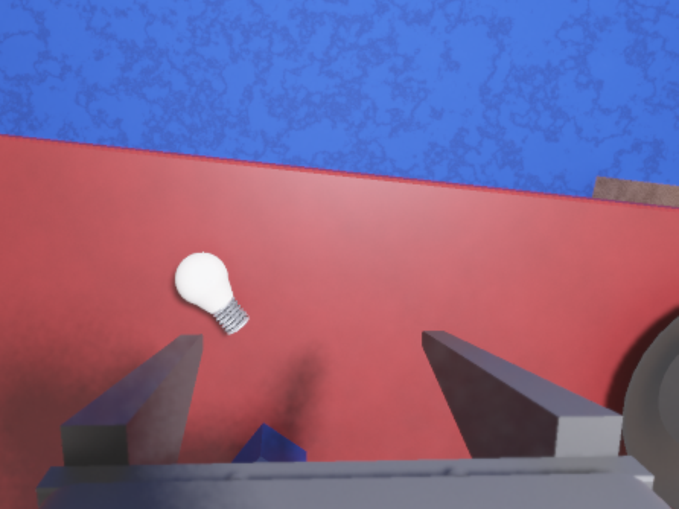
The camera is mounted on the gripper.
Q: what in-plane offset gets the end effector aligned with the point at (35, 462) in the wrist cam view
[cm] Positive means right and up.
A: -17.3, -14.9
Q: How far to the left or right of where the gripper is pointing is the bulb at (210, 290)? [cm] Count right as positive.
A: -4.9
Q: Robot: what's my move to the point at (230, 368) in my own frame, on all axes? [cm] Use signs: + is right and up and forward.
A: -4.2, -8.2, 14.7
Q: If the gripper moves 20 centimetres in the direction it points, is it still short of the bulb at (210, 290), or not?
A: No
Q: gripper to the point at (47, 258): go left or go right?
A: left
